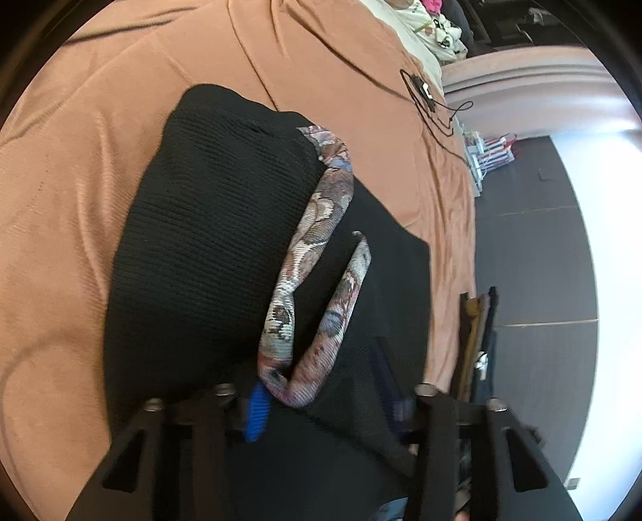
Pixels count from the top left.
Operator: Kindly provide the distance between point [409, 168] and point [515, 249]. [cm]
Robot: around 135 centimeters
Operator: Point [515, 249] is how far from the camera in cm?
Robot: around 117 centimeters
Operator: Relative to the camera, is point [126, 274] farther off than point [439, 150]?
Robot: nope
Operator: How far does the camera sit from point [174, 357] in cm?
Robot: around 8 centimeters
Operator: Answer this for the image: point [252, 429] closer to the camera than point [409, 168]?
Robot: yep
